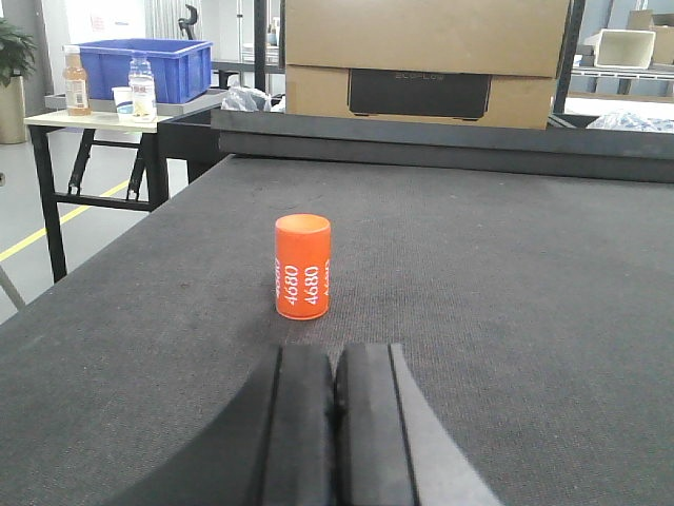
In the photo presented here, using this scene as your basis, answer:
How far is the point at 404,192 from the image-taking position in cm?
78.4

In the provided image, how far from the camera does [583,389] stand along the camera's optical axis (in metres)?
0.37

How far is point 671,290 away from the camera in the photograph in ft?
1.70

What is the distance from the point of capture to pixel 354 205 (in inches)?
28.52

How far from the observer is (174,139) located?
4.377ft

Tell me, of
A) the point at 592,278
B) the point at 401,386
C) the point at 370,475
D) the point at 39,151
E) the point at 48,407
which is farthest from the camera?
the point at 39,151

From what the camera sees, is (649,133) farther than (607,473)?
Yes

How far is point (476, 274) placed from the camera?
0.53 metres

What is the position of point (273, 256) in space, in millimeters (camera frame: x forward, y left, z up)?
(554, 55, -29)

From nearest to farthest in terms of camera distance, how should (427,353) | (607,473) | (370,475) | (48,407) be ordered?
(370,475) < (607,473) < (48,407) < (427,353)

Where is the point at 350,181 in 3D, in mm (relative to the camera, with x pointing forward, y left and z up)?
(823, -41, 76)

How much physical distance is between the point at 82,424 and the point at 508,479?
0.824ft

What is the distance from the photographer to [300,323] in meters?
0.43

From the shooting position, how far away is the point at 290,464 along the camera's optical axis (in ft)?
0.24

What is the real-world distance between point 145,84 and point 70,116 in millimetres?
265

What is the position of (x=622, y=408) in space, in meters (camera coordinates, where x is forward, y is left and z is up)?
(0.352, -0.201, -0.120)

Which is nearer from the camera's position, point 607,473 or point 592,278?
point 607,473

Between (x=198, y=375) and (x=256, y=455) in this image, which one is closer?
(x=256, y=455)

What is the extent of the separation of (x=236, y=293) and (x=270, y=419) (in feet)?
1.30

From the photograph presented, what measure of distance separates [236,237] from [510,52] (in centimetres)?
57.4

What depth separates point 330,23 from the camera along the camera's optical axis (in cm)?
86.9

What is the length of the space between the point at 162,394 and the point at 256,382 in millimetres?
278

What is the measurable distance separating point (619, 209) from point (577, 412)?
49.8cm
